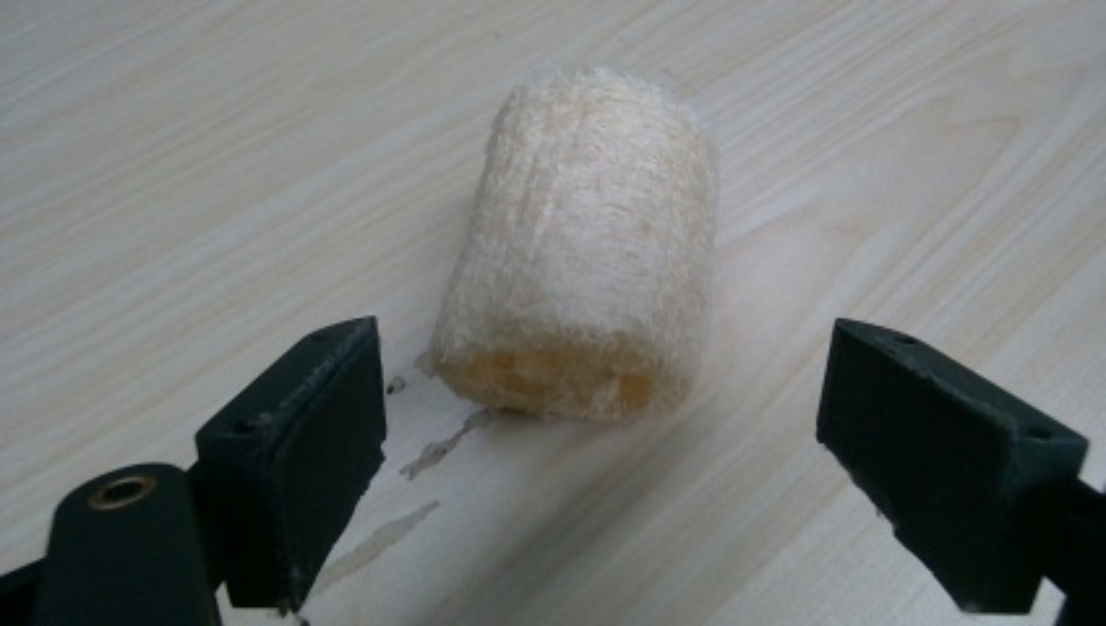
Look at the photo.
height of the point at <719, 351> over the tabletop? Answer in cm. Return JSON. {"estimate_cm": 0.0}
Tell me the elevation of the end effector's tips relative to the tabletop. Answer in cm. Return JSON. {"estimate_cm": 5.2}
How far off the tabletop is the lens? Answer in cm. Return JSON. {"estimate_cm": 15.7}
